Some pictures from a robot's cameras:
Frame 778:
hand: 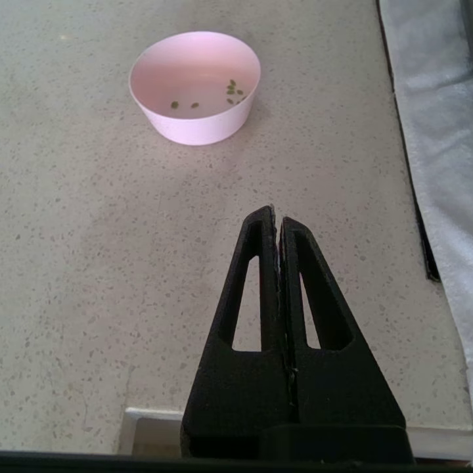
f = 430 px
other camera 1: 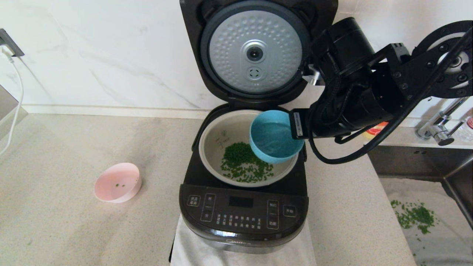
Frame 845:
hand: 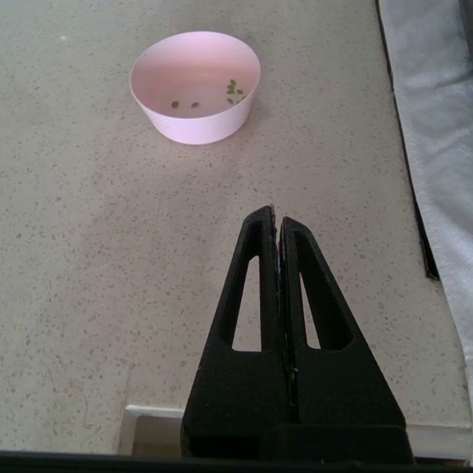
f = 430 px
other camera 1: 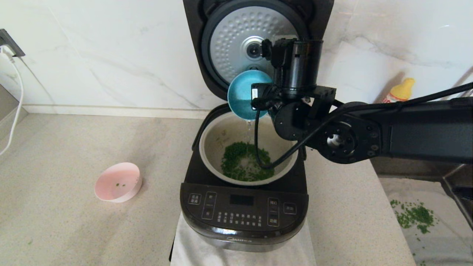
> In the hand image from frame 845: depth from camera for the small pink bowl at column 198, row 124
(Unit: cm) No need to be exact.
38
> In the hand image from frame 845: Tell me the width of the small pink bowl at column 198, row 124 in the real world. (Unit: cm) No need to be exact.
12
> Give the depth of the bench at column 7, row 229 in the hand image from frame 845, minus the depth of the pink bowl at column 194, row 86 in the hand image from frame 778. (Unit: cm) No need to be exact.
-7
